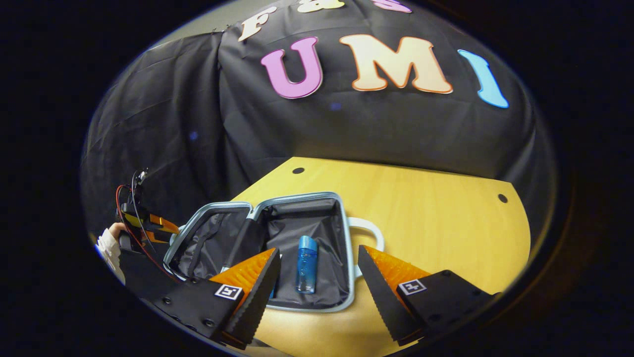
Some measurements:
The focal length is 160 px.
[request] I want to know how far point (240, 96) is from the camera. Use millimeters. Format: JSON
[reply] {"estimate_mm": 693}
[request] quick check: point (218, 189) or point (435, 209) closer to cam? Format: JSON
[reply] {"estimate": "point (435, 209)"}
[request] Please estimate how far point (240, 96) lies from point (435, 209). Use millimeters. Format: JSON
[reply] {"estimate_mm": 1068}
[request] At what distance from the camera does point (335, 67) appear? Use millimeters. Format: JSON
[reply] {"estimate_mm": 439}
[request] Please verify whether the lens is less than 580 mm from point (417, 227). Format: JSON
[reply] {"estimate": true}
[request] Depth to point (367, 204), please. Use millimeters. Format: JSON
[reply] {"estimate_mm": 455}
